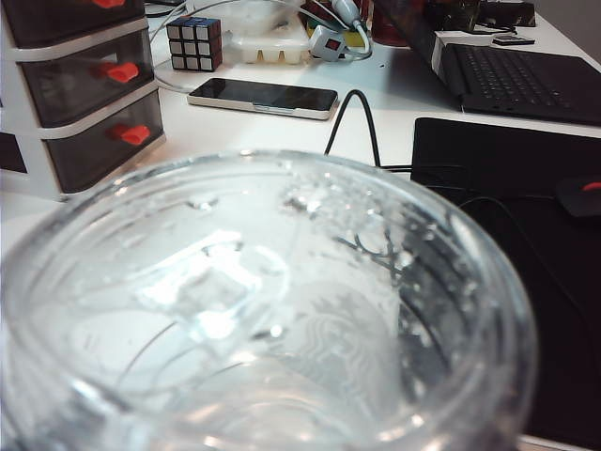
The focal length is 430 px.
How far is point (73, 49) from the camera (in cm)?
27.5
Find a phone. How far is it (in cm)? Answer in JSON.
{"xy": [235, 94], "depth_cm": 48.7}
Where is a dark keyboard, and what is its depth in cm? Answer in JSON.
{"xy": [505, 75], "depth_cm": 58.0}
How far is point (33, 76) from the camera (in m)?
0.262
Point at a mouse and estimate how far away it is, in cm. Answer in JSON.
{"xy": [578, 193], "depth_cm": 31.4}
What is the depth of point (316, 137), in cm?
42.4
